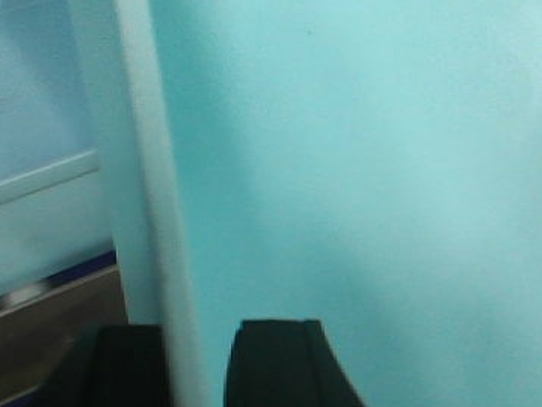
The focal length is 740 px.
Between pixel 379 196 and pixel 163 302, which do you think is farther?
pixel 379 196

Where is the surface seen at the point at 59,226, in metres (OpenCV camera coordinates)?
(-0.092, 0.011, 0.323)

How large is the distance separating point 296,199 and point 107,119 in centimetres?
5.9

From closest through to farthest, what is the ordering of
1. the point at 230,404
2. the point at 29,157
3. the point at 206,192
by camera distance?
the point at 230,404 → the point at 206,192 → the point at 29,157

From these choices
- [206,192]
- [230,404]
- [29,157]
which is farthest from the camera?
[29,157]

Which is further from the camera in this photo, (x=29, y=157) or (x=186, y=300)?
(x=29, y=157)

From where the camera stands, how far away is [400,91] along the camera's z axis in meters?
0.213

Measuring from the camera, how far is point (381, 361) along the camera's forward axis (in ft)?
0.636

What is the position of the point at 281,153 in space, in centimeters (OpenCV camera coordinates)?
(0.3, -1.3, 19.9)

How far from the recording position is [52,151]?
44.7 centimetres

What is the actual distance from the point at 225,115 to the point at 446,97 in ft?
0.210

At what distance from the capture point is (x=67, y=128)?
0.458m

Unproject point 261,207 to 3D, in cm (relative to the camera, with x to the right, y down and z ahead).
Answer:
(-0.2, 0.1, 19.3)

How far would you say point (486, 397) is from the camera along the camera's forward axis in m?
0.202

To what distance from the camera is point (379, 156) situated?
207mm

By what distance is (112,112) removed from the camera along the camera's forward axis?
0.482 feet

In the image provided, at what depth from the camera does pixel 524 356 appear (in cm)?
20.8

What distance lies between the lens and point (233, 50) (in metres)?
0.201

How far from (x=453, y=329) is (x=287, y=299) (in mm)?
46

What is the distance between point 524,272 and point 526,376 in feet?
0.089

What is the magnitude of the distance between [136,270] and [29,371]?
25.1 centimetres

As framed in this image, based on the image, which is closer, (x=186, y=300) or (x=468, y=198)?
(x=186, y=300)

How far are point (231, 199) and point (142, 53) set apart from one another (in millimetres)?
77
